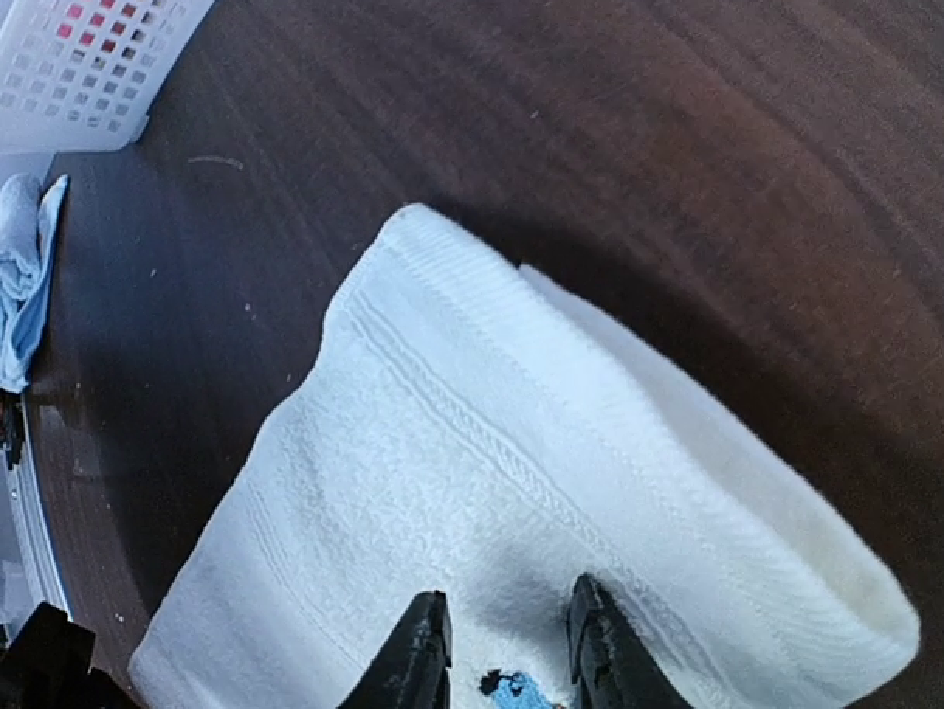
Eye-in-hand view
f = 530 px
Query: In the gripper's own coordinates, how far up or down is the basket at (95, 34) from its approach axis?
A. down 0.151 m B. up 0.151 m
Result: B.
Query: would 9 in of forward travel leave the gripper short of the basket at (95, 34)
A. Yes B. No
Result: B.
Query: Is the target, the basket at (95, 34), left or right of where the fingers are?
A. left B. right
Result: A.
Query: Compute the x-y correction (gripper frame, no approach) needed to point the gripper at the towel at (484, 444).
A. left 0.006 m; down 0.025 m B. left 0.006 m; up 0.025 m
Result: B.
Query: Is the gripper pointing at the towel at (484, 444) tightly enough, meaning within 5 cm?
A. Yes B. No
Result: A.
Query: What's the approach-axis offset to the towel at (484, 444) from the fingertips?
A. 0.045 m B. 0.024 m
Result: B.
